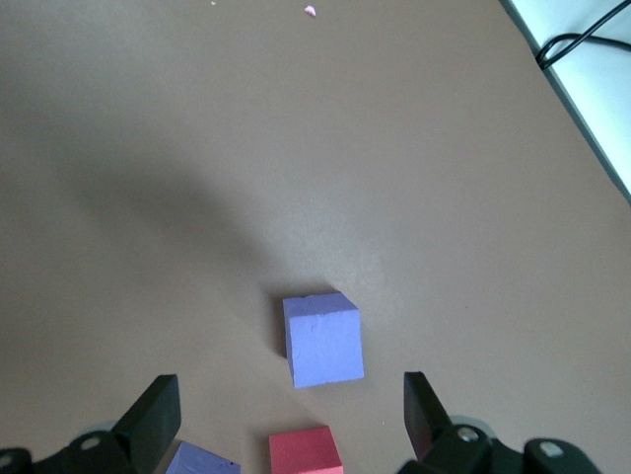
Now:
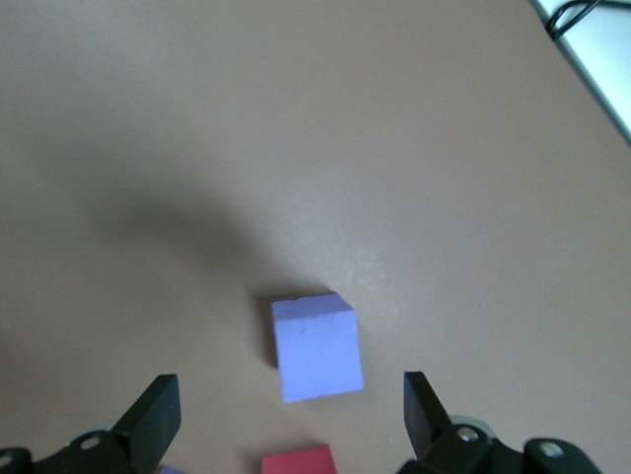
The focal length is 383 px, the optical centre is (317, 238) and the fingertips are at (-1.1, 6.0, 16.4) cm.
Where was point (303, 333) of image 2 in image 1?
[314, 328]
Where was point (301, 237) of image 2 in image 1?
[311, 241]
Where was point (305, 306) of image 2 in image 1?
[313, 304]
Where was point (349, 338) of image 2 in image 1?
[353, 333]
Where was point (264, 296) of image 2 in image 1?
[275, 293]
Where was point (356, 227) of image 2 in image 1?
[360, 234]
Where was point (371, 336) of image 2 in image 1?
[369, 331]
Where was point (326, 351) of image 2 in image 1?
[333, 344]
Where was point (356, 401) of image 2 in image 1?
[355, 388]
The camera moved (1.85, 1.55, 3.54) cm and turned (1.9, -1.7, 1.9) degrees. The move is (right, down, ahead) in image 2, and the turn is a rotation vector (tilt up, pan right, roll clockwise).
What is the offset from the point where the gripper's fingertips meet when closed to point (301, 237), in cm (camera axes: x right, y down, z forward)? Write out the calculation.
Same point in image 1: (311, 241)
Lens distortion: small
Without the rotation = (311, 241) rotated by (-1.9, 1.7, -1.9) degrees = (323, 254)
Parallax in x = 323 - 301 = 22 px
Pixels from centre = 323 - 317 = 6 px
Depth = (focal length * move right - pixels from centre * move ahead) / parallax = (383 * 1.85 - 6 * 3.54) / 22 = (708.55 - 21.24) / 22 = 687.31 / 22 = 31.2 cm
Right of the camera = (x - centre x) * depth / focal length = (301 - 317) * 31.2 / 383 = -1.3 cm
Down from the camera = (y - centre y) * depth / focal length = (237 - 238) * 31.2 / 383 = -0.1 cm
Offset = (right, down, depth) - fingertips = (-1.3, -0.1, 31.2) - (-1.1, 6.0, 16.4) = (-0.2, -6.1, 14.8) cm
Would the fingertips close on that exact spot? no
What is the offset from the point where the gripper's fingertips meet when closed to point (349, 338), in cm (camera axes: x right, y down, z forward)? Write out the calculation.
Same point in image 1: (353, 333)
Lens distortion: small
Without the rotation = (353, 333) rotated by (-1.9, 1.7, -1.9) degrees = (368, 345)
Parallax in x = 368 - 349 = 19 px
Pixels from centre = 368 - 317 = 51 px
Depth = (focal length * move right - pixels from centre * move ahead) / parallax = (383 * 1.85 - 51 * 3.54) / 19 = (708.55 - 180.54) / 19 = 528.01 / 19 = 27.8 cm
Right of the camera = (x - centre x) * depth / focal length = (349 - 317) * 27.8 / 383 = 2.3 cm
Down from the camera = (y - centre y) * depth / focal length = (338 - 238) * 27.8 / 383 = 7.3 cm
Offset = (right, down, depth) - fingertips = (2.3, 7.3, 27.8) - (-1.1, 6.0, 16.4) = (3.4, 1.3, 11.4) cm
Would the fingertips close on that exact spot? no
